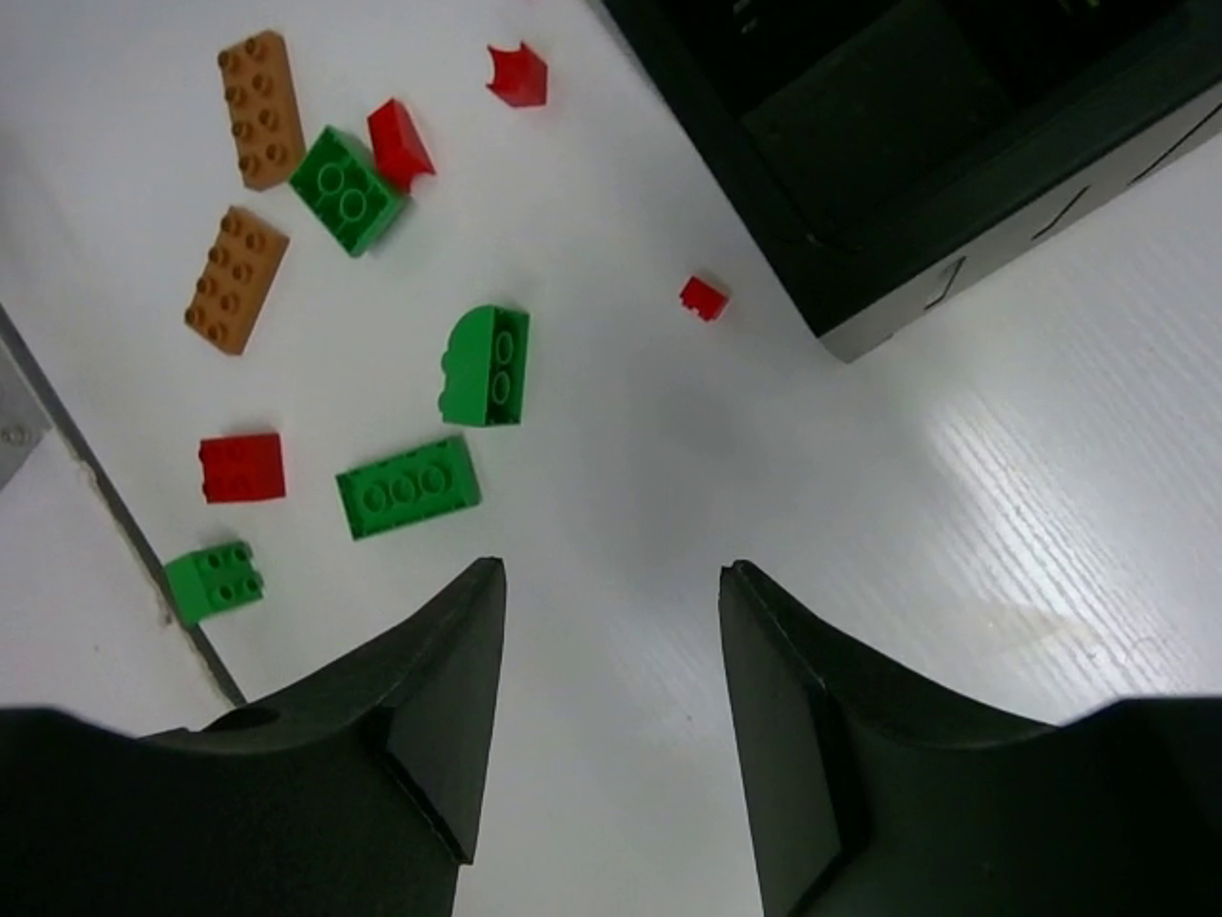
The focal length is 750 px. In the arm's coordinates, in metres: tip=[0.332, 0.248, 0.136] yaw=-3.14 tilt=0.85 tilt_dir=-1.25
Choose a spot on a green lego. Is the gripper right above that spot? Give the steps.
Green lego: at (337, 180)
Where the gripper would land: (746, 499)
Gap right in the picture ≈ -0.174 m
Gap up in the picture ≈ 0.135 m
Picture right, in the arm's axes = (cos(yaw), sin(yaw)) = (cos(-3.14), sin(-3.14)) = (-1.000, -0.002)
Picture up, in the arm's axes = (-sin(yaw), cos(yaw)) = (0.002, -1.000)
Move = gap right × picture right + gap up × picture up = -0.174 × (-1.000, -0.002) + 0.135 × (0.002, -1.000) = (0.174, -0.135) m
Goal = tip + move = (0.332, 0.248) + (0.174, -0.135) = (0.506, 0.113) m
Distance to move = √(0.174² + (-0.135)²) = 0.220 m
Lined up (within 0.02 m)? 0.220 ≥ 0.02, so no
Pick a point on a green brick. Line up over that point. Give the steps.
Green brick: at (485, 352)
Where the gripper would land: (746, 499)
Gap right in the picture ≈ -0.095 m
Gap up in the picture ≈ 0.057 m
Picture right, in the arm's axes = (cos(yaw), sin(yaw)) = (cos(-3.14), sin(-3.14)) = (-1.000, -0.002)
Picture up, in the arm's axes = (-sin(yaw), cos(yaw)) = (0.002, -1.000)
Move = gap right × picture right + gap up × picture up = -0.095 × (-1.000, -0.002) + 0.057 × (0.002, -1.000) = (0.095, -0.057) m
Goal = tip + move = (0.332, 0.248) + (0.095, -0.057) = (0.427, 0.191) m
Distance to move = √(0.095² + (-0.057)²) = 0.111 m
Lined up before moving (within 0.02 m)? 0.111 ≥ 0.02, so no
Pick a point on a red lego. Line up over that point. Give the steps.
Red lego: at (243, 467)
Where the gripper would land: (746, 499)
Gap right in the picture ≈ -0.233 m
Gap up in the picture ≈ 0.009 m
Picture right, in the arm's axes = (cos(yaw), sin(yaw)) = (cos(-3.14), sin(-3.14)) = (-1.000, -0.002)
Picture up, in the arm's axes = (-sin(yaw), cos(yaw)) = (0.002, -1.000)
Move = gap right × picture right + gap up × picture up = -0.233 × (-1.000, -0.002) + 0.009 × (0.002, -1.000) = (0.233, -0.009) m
Goal = tip + move = (0.332, 0.248) + (0.233, -0.009) = (0.565, 0.239) m
Distance to move = √(0.233² + (-0.009)²) = 0.233 m
Lined up before moving (within 0.02 m)? 0.233 ≥ 0.02, so no
